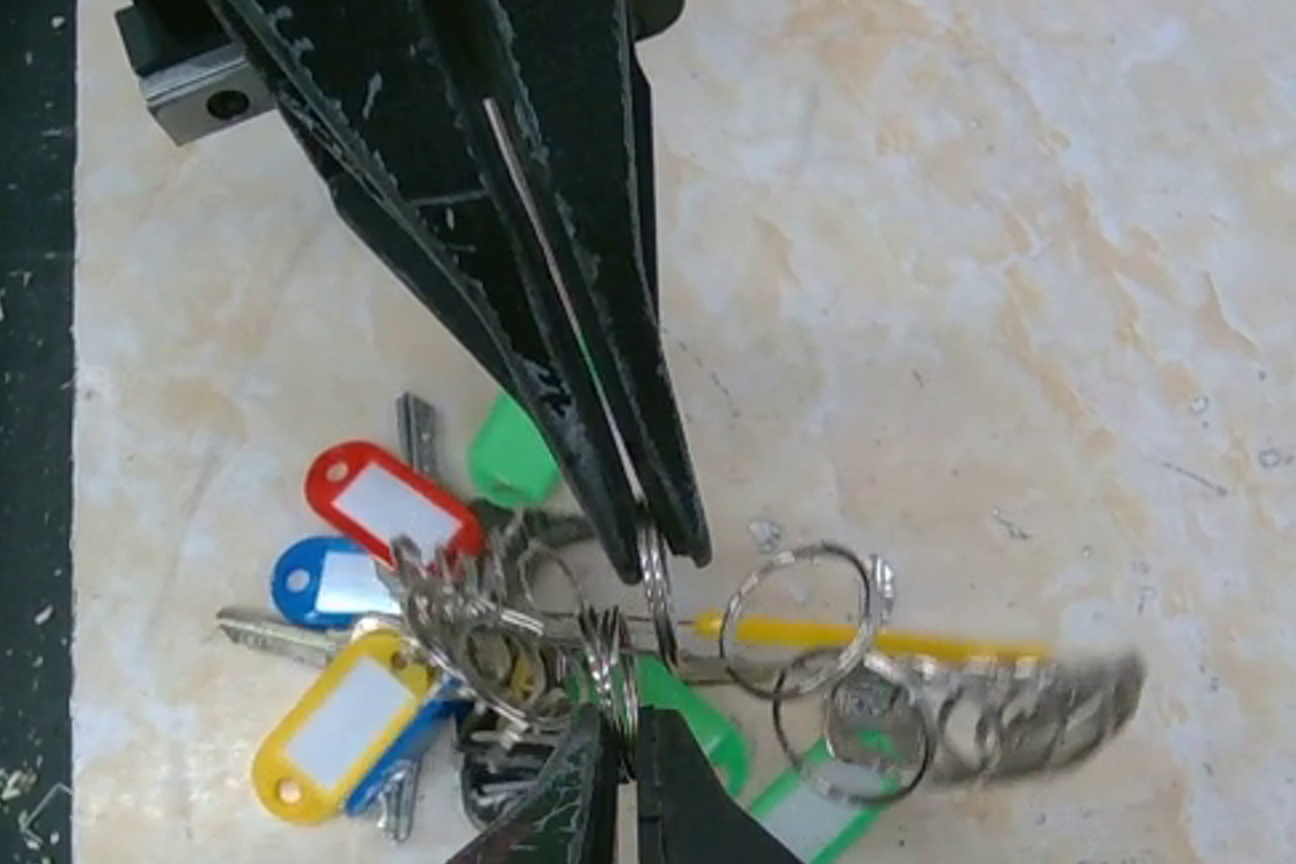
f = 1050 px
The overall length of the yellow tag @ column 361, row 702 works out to 1.7in.
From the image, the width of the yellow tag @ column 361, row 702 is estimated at 0.8in.
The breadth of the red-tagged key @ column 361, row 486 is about 0.8in.
